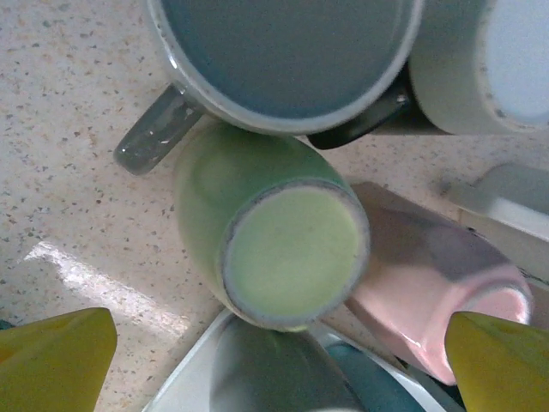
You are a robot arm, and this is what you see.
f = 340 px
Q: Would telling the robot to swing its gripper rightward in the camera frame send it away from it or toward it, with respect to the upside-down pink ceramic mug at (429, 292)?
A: Toward it.
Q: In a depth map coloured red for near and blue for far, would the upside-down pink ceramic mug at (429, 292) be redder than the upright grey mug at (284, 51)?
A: No.
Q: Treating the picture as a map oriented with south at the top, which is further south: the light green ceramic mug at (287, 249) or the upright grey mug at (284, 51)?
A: The upright grey mug.
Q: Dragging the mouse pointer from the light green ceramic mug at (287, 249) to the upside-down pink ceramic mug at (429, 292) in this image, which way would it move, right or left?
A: Right.
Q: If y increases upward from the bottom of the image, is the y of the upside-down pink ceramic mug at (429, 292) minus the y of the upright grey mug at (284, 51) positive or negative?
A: Negative.
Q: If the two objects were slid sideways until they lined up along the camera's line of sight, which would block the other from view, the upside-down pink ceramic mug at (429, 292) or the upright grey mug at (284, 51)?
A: The upright grey mug.
